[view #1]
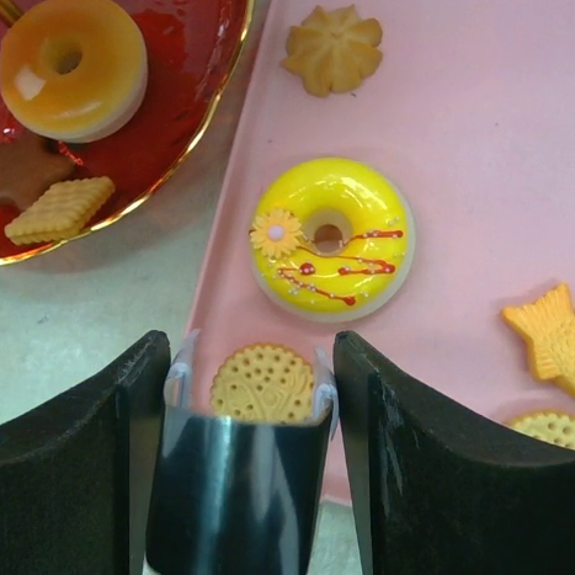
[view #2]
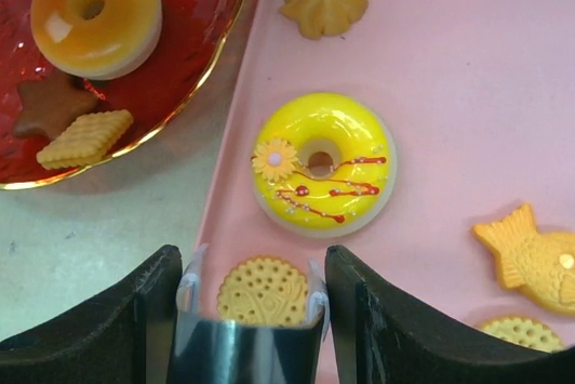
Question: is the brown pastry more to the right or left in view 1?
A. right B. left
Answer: B. left

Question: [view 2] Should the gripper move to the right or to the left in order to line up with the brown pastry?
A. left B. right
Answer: A. left

